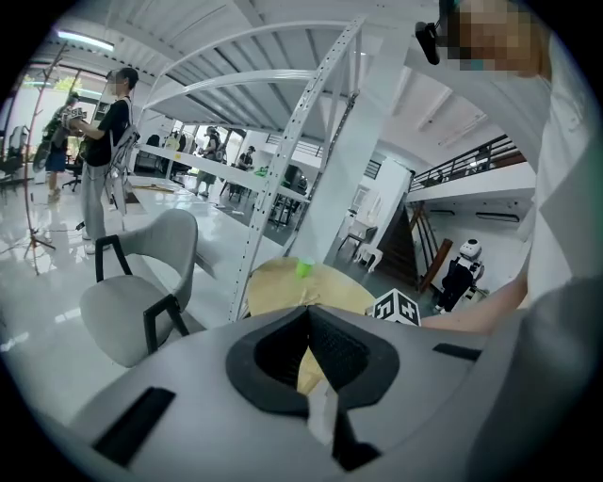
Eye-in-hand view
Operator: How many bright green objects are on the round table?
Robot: Just one.
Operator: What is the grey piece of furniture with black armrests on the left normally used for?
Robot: It is normally used for sitting on.
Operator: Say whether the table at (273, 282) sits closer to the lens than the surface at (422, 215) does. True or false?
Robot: True.
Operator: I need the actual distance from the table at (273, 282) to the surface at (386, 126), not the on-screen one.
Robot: Somewhere around 7.02 m.
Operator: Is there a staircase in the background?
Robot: Yes, there is.
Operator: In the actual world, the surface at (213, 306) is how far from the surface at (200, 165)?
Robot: It's about 0.82 m.
